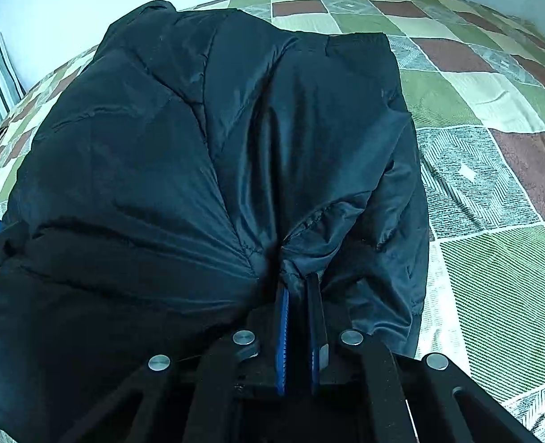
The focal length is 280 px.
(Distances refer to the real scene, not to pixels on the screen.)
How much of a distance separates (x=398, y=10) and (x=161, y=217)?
1.785 ft

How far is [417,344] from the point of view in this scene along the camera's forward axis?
110 mm

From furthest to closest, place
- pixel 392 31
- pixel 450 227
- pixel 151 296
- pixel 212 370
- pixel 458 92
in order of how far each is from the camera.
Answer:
pixel 392 31 > pixel 458 92 > pixel 450 227 > pixel 151 296 > pixel 212 370

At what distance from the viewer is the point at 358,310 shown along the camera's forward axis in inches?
4.05

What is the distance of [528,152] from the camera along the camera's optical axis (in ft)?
0.53

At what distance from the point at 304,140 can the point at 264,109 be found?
23 mm

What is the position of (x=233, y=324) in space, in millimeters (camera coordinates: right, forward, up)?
(-16, 101, -40)

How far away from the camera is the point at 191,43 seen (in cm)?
12.6

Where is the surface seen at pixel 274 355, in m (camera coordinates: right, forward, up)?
(0.000, 0.068, -0.036)

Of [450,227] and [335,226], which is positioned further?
[450,227]

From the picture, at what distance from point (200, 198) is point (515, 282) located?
18.2 centimetres

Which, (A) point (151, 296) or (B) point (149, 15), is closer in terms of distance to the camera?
(A) point (151, 296)

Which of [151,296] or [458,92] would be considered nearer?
[151,296]

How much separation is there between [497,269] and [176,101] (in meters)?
0.20

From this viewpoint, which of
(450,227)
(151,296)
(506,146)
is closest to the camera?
(151,296)

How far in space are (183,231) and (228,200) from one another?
23 mm

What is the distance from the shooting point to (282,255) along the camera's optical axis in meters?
0.11

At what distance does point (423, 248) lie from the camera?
118mm

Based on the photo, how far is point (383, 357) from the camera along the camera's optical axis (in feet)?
0.20

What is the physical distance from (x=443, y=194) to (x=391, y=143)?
0.08 meters

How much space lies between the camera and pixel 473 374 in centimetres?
9.6

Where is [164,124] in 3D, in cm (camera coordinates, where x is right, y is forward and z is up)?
(-5.1, 11.5, 4.5)

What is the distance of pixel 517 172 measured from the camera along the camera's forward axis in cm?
15.6
